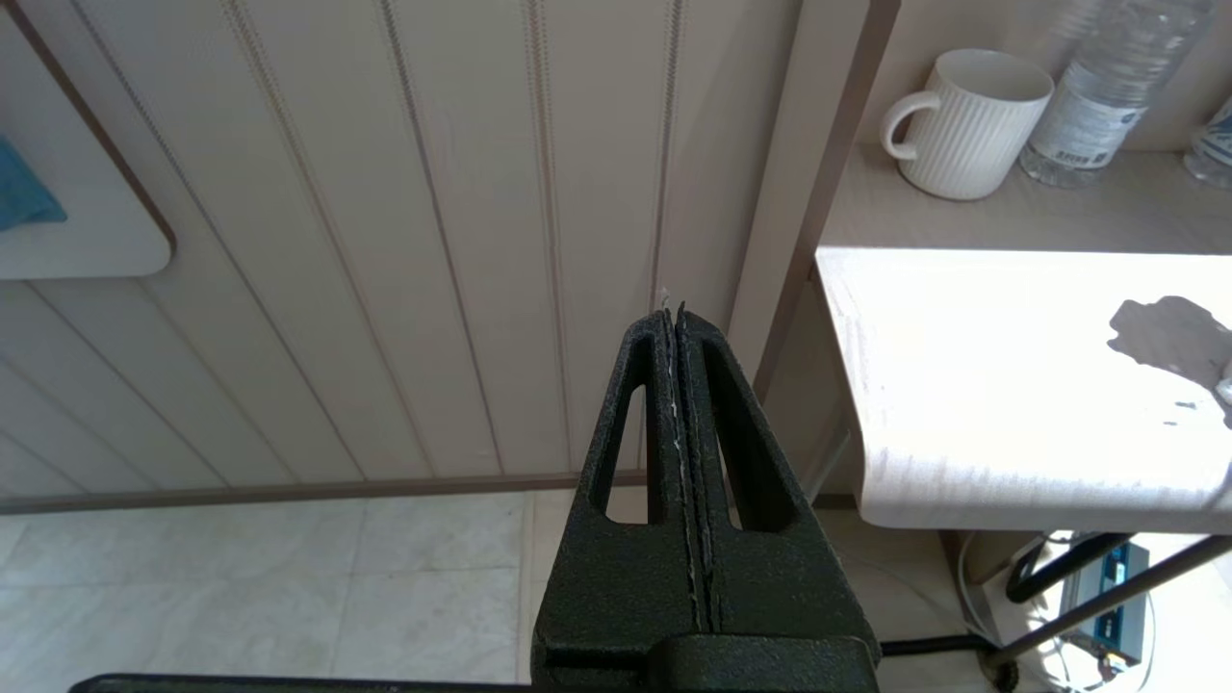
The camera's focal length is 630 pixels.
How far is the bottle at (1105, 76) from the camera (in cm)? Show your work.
True size ≈ 6.9 cm
Edge pixels: (1075, 55), (1147, 106)
Apparent size = sqrt((1147 - 1075)^2 + (106 - 55)^2) = 88 px
Depth = focal length * true size / apparent size = 630 * 6.9 / 88 = 49.4 cm
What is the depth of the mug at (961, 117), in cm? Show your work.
True size ≈ 12.7 cm
Edge pixels: (920, 189), (999, 52)
Apparent size = sqrt((999 - 920)^2 + (189 - 52)^2) = 158 px
Depth = focal length * true size / apparent size = 630 * 12.7 / 158 = 50.6 cm
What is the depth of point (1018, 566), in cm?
107.0
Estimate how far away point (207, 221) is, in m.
0.696
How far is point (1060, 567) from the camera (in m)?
0.987
